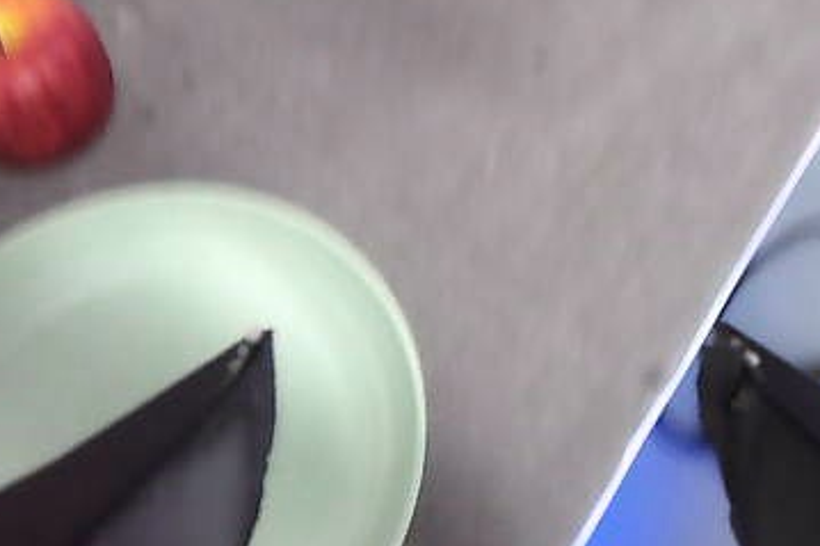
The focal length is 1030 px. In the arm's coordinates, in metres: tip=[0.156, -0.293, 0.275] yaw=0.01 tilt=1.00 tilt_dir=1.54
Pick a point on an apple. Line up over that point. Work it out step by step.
Apple: pixel (14, 67)
Going straight down, the gripper lands: below the image
Offset right in the image ≈ -0.175 m
Offset up in the image ≈ 0.212 m
Image right, in the arm's axes = (cos(yaw), sin(yaw)) = (cos(0.01), sin(0.01)) = (1.000, 0.010)
Image up, in the arm's axes = (-sin(yaw), cos(yaw)) = (-0.010, 1.000)
Move = offset right × image right + offset up × image up = -0.175 × (1.000, 0.010) + 0.212 × (-0.010, 1.000) = (-0.177, 0.210) m
Goal = tip + move = (0.156, -0.293) + (-0.177, 0.210) = (-0.021, -0.083) m
Length of the move = √((-0.177)² + 0.210²) = 0.275 m
Lined up already (within 0.02 m)? 0.275 ≥ 0.02, so no
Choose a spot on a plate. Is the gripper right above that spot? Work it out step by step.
Plate: pixel (87, 323)
Going straight down, the gripper lands: below the image
Offset right in the image ≈ -0.147 m
Offset up in the image ≈ 0.135 m
Image right, in the arm's axes = (cos(yaw), sin(yaw)) = (cos(0.01), sin(0.01)) = (1.000, 0.010)
Image up, in the arm's axes = (-sin(yaw), cos(yaw)) = (-0.010, 1.000)
Move = offset right × image right + offset up × image up = -0.147 × (1.000, 0.010) + 0.135 × (-0.010, 1.000) = (-0.148, 0.134) m
Goal = tip + move = (0.156, -0.293) + (-0.148, 0.134) = (0.008, -0.159) m
Length of the move = √((-0.148)² + 0.134²) = 0.200 m
Lined up (within 0.02 m)? 0.200 ≥ 0.02, so no
